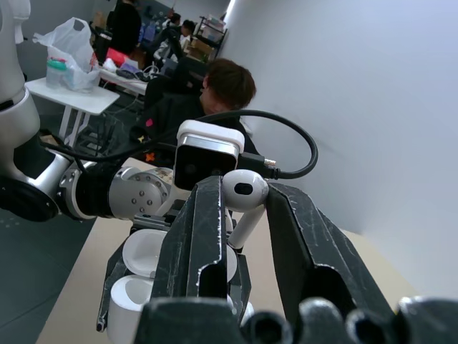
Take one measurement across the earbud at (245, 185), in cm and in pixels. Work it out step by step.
Physical size: about 1.5 cm
Edges: (245, 170), (245, 211)
Size in pixels = 211 - 170 = 41 px
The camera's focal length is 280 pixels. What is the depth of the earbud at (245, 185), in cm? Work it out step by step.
Depth = focal length * physical size / size in pixels = 280 * 1.5 / 41 = 10.2 cm
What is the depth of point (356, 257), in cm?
6.2
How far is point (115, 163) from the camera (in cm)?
30.2
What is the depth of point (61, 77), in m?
1.247
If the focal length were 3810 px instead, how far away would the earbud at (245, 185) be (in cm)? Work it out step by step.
Depth = focal length * physical size / size in pixels = 3810 * 1.5 / 41 = 139.4 cm
